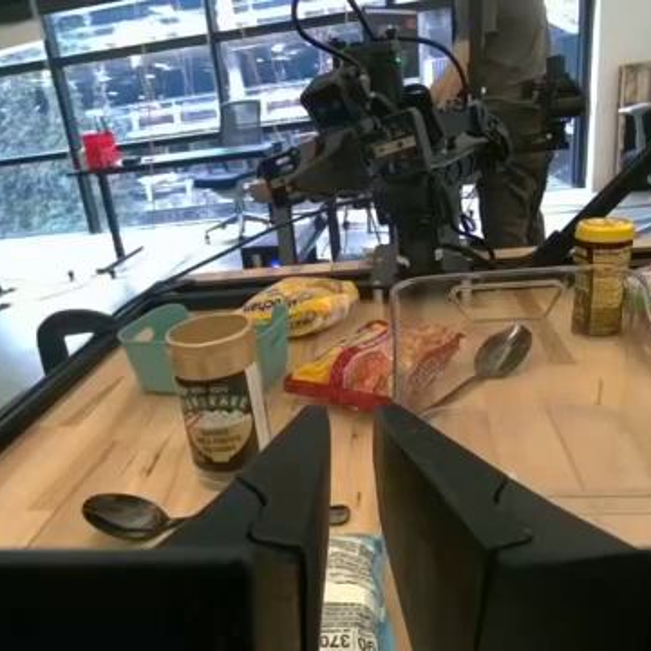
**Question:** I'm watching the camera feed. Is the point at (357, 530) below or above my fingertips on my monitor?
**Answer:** In the shot, the point at (357, 530) is below the fingertips.

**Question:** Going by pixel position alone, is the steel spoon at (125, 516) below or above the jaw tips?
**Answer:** The steel spoon at (125, 516) appears below the jaw tips in the picture.

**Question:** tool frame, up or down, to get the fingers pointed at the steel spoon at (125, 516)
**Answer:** Move the gripper down.

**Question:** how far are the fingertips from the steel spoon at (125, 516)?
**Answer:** It's 303 millimetres.

